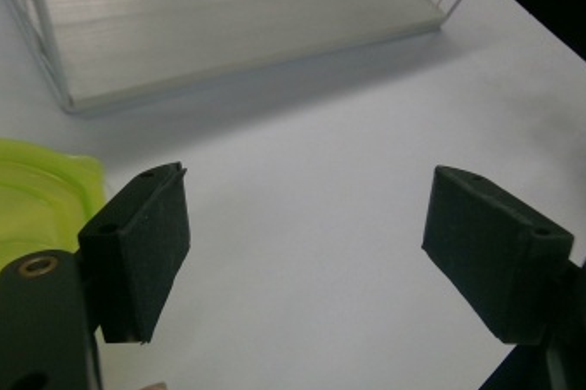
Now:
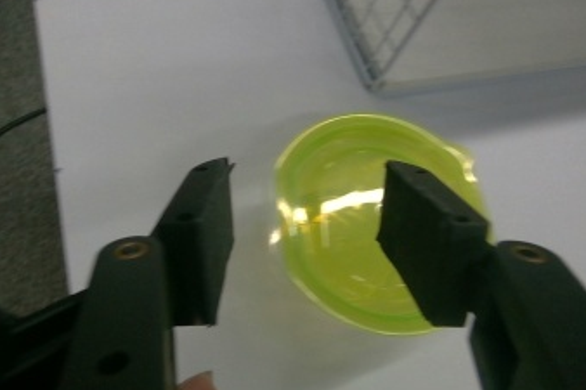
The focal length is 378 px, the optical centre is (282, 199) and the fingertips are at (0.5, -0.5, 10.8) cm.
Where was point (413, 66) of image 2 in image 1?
[106, 78]
